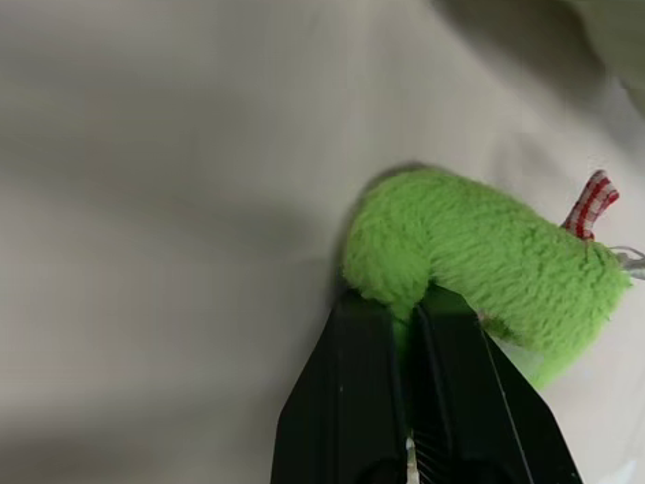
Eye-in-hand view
Operator: Say which is more distant from the camera: the green plush keychain at pixel 484,264 or the point at 7,10.
[A] the point at 7,10
[B] the green plush keychain at pixel 484,264
Robot: [B] the green plush keychain at pixel 484,264
Operator: Which one is less deep in the scene, the point at 435,263 or the point at 500,417?
[A] the point at 500,417
[B] the point at 435,263
Robot: [A] the point at 500,417
Operator: The point at 595,249 and the point at 500,417: distance?
[A] 5 cm
[B] 9 cm
Robot: [A] 5 cm
